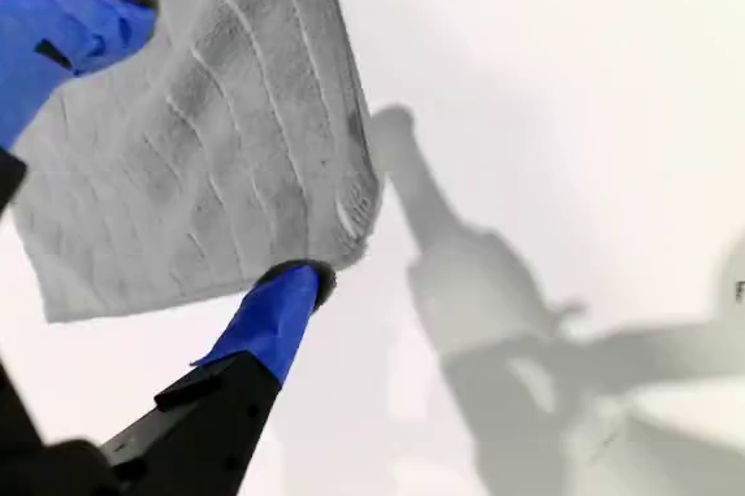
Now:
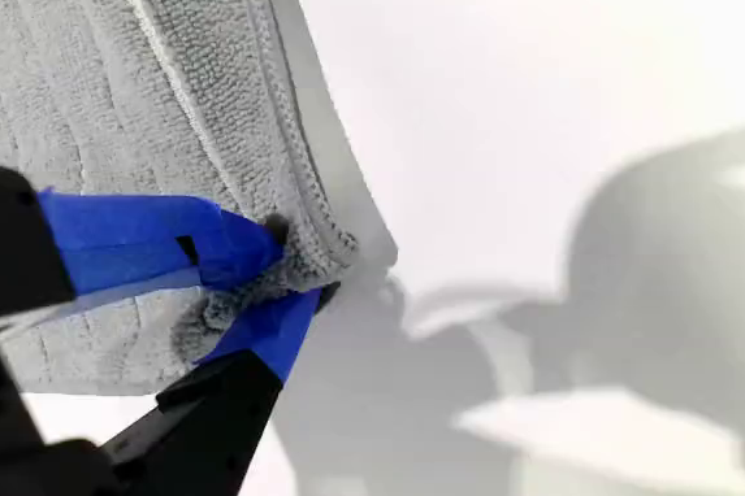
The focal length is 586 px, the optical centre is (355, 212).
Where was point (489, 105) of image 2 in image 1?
[511, 148]
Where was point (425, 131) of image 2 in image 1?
[472, 161]
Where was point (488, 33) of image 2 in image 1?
[511, 103]
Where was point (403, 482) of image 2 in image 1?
[451, 392]
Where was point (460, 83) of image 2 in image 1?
[494, 133]
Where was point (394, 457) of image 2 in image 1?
[446, 375]
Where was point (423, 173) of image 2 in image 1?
[470, 187]
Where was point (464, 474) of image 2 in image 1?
[491, 390]
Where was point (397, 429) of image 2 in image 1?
[448, 355]
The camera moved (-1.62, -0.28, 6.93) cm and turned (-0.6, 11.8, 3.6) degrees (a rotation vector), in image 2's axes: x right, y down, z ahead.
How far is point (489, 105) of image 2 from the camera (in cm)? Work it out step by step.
Same point in image 1: (511, 148)
Lens distortion: small
Corrected for the turn = (511, 148) rotated by (0.6, -11.8, -3.6) degrees = (383, 138)
Disparity in x = 383 - 489 = -106 px
Pixels from centre = 383 - 355 = 28 px
Depth = (focal length * move right - pixels from centre * move ahead) / disparity = (586 * (-1.62) - 28 * 6.93) / (-106) = (-949.32 - 194.04) / (-106) = -1143.36 / (-106) = 10.8 cm
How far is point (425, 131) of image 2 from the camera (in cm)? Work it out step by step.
Same point in image 1: (472, 161)
Lens distortion: small
Corrected for the turn = (472, 161) rotated by (0.6, -11.8, -3.6) degrees = (346, 152)
Disparity in x = 346 - 425 = -79 px
Pixels from centre = 346 - 355 = -9 px
Depth = (focal length * move right - pixels from centre * move ahead) / disparity = (586 * (-1.62) - (-9) * 6.93) / (-79) = (-949.32 - (-62.37)) / (-79) = -886.95 / (-79) = 11.2 cm
